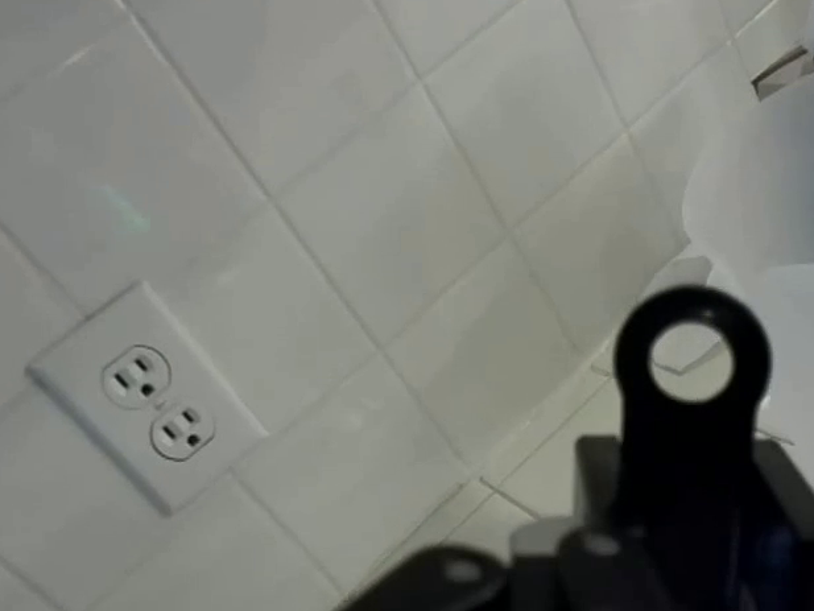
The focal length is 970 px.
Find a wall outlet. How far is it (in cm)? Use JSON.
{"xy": [148, 397], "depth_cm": 50.9}
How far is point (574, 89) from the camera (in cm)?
61.6
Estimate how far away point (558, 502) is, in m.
0.590
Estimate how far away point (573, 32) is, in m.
0.603
